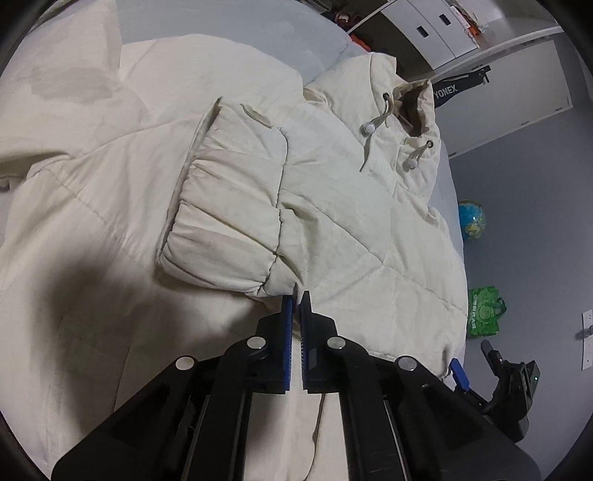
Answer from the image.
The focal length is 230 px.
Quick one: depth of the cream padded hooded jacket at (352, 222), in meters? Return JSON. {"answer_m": 0.187}
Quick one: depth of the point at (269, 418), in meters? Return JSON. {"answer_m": 0.114}
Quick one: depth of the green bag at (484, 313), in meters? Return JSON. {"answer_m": 0.936}
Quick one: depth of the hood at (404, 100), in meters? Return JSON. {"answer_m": 0.347}
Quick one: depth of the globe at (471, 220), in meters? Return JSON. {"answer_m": 1.131}
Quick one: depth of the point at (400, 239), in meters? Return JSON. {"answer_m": 0.250}
